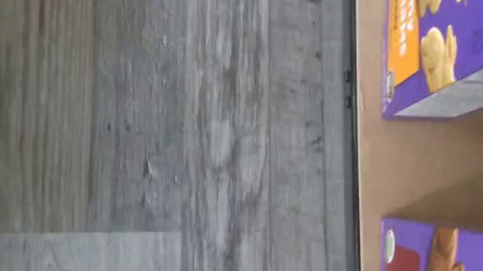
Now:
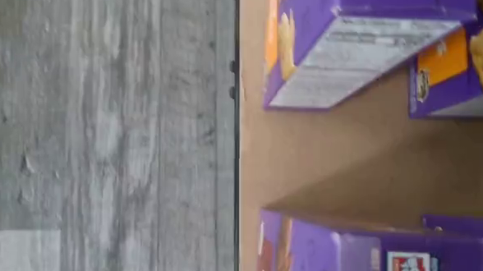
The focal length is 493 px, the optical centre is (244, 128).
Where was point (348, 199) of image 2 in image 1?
[471, 208]
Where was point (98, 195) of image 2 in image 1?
[213, 199]
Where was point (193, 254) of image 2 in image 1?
[305, 259]
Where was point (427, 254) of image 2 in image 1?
out of view
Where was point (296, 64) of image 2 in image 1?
[459, 79]
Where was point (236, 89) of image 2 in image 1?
[352, 98]
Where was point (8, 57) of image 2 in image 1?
[130, 69]
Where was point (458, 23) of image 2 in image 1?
out of view
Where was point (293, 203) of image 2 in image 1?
[415, 211]
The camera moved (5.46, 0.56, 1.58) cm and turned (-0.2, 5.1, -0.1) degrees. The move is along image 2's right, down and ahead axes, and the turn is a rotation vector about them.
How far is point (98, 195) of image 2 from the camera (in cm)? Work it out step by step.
Same point in image 1: (213, 199)
Lens distortion: small
Corrected for the turn = (213, 199) rotated by (0.2, -5.1, 0.1) degrees = (168, 198)
Disparity in x = 168 - 98 = 70 px
Pixels from centre = 168 - 244 = -76 px
Depth = (focal length · move right - pixels from centre · move ahead) / disparity = (493 · 5.46 - (-76) · 1.58) / 70 = (2691.78 - (-120.08)) / 70 = 2811.86 / 70 = 40.2 cm
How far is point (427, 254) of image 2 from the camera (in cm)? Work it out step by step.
Same point in image 1: out of view, so can't triangulate
Estimated depth ≈ 14.4 cm
